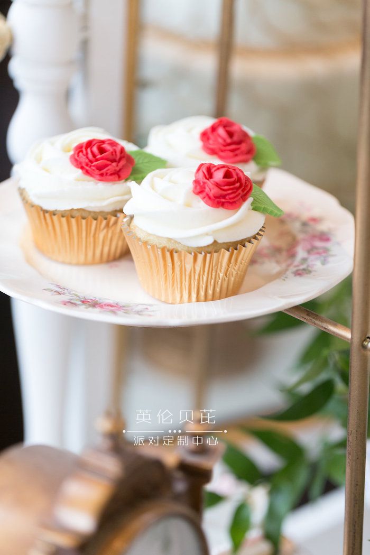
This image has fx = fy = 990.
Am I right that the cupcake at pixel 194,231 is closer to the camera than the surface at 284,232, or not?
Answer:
Yep
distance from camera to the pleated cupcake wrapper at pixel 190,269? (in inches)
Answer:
The pleated cupcake wrapper at pixel 190,269 appears at a camera distance of 19.7 inches.
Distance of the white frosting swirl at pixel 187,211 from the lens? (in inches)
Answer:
The estimated depth of the white frosting swirl at pixel 187,211 from the camera is 18.8 inches.
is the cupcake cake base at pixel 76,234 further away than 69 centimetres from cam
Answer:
Nope
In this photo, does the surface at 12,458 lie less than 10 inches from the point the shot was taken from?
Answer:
Nope
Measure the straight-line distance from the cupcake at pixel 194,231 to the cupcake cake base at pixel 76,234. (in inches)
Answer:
The vector from the cupcake at pixel 194,231 to the cupcake cake base at pixel 76,234 has a length of 3.4 inches.
